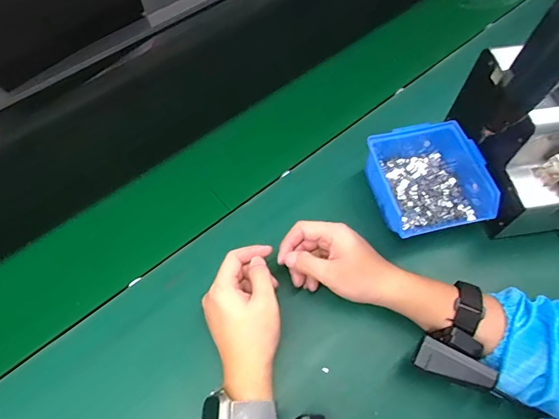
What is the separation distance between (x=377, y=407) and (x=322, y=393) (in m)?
0.06

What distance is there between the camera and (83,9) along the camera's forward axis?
2.538 ft

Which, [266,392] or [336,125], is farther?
[336,125]

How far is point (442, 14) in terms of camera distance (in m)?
0.90

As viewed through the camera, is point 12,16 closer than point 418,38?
Yes

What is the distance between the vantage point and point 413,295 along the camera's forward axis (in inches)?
15.19

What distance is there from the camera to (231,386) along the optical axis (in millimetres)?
349

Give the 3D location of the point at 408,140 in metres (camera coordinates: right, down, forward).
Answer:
(0.179, -0.095, 0.530)

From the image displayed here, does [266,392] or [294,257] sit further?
[294,257]

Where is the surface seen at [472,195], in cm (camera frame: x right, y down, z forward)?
(24.3, -1.8, 48.2)

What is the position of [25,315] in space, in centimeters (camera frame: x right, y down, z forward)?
(-50.4, 21.0, 75.7)

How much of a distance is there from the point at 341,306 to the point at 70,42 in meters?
0.77

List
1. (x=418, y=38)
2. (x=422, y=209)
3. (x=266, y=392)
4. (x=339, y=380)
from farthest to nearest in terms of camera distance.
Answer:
1. (x=418, y=38)
2. (x=422, y=209)
3. (x=339, y=380)
4. (x=266, y=392)

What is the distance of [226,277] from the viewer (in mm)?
384

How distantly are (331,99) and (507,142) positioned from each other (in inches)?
30.37

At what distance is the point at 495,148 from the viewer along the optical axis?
0.44m

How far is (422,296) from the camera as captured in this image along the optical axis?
1.263 feet

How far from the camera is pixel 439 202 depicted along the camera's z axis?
1.593 ft

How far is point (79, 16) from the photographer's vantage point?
77.8 cm

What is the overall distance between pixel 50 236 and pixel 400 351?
0.79m

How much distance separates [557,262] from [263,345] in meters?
0.38

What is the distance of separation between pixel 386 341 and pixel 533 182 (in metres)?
0.25

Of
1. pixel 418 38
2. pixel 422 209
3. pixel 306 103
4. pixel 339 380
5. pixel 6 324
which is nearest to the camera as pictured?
pixel 339 380
